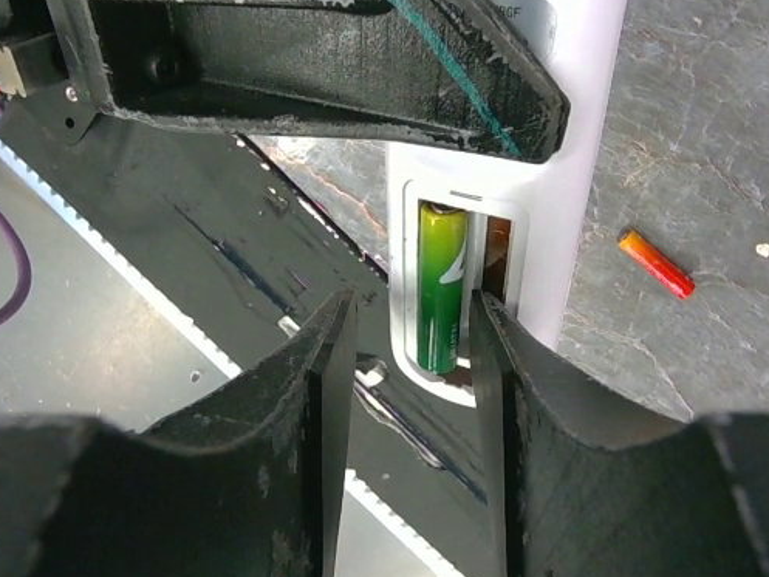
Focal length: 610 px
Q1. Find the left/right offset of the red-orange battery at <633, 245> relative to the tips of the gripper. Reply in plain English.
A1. The left-right offset of the red-orange battery at <633, 245> with respect to the end effector is 10.7 centimetres right.

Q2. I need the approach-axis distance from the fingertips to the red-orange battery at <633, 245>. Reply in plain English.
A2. The approach-axis offset between the TCP and the red-orange battery at <633, 245> is 9.7 centimetres.

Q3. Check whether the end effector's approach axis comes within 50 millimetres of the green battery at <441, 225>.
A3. Yes

